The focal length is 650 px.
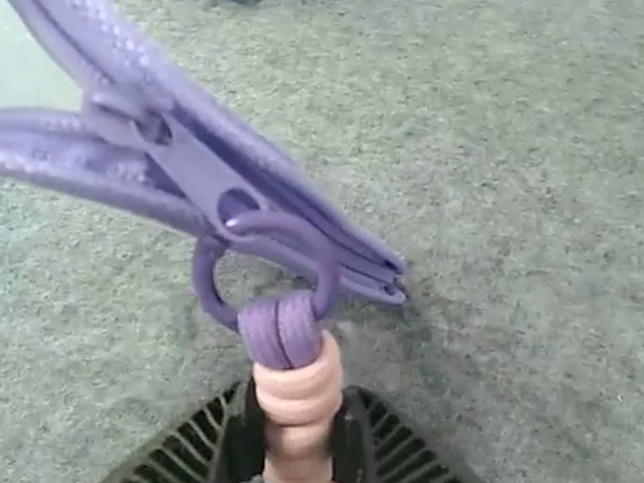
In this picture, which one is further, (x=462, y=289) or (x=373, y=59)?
(x=373, y=59)

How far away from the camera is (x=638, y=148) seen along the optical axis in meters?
0.308

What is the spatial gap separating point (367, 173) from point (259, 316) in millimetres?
220

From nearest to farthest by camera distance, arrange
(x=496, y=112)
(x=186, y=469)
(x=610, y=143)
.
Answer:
1. (x=186, y=469)
2. (x=610, y=143)
3. (x=496, y=112)

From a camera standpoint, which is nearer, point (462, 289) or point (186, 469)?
point (186, 469)

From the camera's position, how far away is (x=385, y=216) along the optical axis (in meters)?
0.305

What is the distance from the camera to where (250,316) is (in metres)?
0.118

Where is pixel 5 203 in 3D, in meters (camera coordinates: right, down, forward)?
(-0.173, -0.021, 0.362)

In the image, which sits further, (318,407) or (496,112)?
(496,112)

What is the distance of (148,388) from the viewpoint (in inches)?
10.29

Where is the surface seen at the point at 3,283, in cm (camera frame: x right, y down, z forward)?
(-15.4, 2.1, 31.9)

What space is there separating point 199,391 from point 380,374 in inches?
2.84

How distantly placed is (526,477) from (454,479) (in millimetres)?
131

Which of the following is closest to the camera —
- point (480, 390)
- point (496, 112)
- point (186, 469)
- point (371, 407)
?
point (186, 469)

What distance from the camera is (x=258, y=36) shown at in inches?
17.34

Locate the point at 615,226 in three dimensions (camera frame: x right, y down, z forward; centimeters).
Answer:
(12.7, -0.6, 27.8)

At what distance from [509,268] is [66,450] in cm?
19.2

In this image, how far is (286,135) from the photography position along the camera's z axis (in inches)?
14.21

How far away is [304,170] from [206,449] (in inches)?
9.59

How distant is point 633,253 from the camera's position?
26.6 centimetres

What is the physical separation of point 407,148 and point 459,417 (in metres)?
0.154

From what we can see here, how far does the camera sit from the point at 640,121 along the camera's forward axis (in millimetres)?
321

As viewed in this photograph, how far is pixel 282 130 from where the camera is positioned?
0.365 metres
